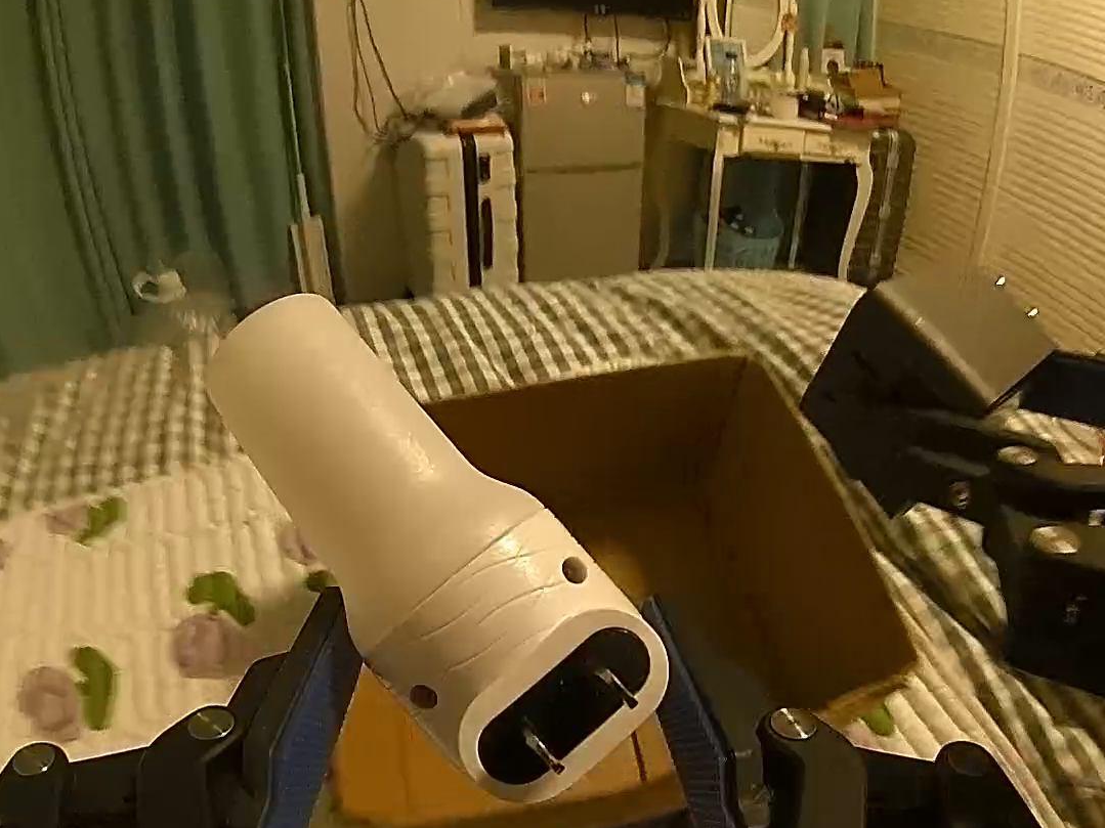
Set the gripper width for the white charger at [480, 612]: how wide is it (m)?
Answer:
0.032 m
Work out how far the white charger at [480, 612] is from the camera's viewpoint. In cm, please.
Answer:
9.0 cm
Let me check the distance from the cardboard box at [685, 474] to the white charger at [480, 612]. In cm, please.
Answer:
30.4 cm
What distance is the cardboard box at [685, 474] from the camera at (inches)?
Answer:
14.6 in
